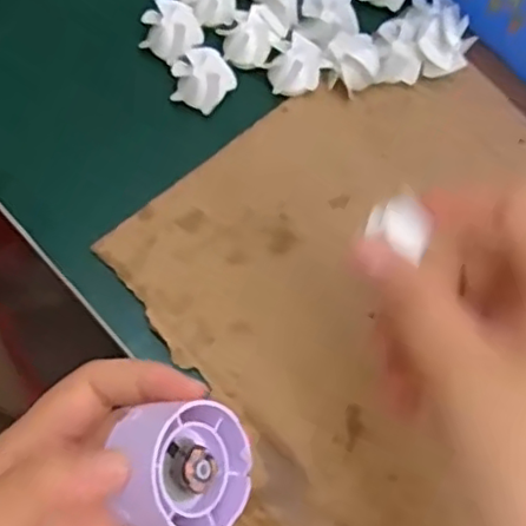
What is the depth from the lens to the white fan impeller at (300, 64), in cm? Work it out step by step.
Edge pixels: (313, 42), (276, 95)
Actual size across the line of sight ≈ 3.5 cm
Size in pixels = √((313 - 276)² + (95 - 42)²) = 65 px
Focal length ≈ 710 px
Distance from the camera = focal length · actual size / size in pixels = 710 · 3.5 / 65 = 38.2 cm
